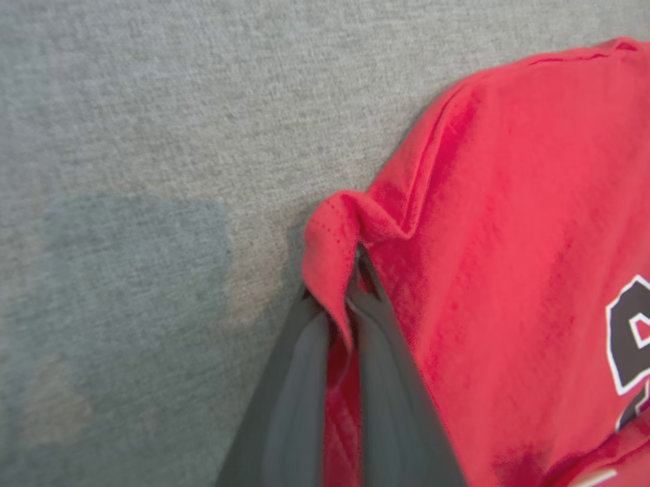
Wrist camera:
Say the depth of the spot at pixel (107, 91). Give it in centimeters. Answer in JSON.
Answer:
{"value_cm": 7.5}
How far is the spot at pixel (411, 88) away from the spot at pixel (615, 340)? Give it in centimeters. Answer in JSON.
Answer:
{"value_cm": 13.6}
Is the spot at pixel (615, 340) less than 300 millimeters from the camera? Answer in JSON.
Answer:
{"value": true}
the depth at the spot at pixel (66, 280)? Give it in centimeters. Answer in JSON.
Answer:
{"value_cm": 7.3}
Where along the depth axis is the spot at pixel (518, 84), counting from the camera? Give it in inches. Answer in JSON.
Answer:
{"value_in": 4.4}
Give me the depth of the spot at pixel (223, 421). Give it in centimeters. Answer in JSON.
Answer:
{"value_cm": 8.6}
